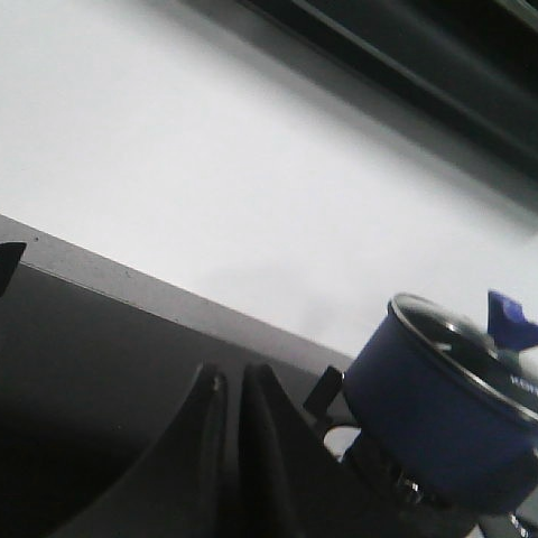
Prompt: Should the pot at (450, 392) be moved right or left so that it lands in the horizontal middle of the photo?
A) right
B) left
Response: B)

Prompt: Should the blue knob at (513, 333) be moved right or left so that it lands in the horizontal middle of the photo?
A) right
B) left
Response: B)

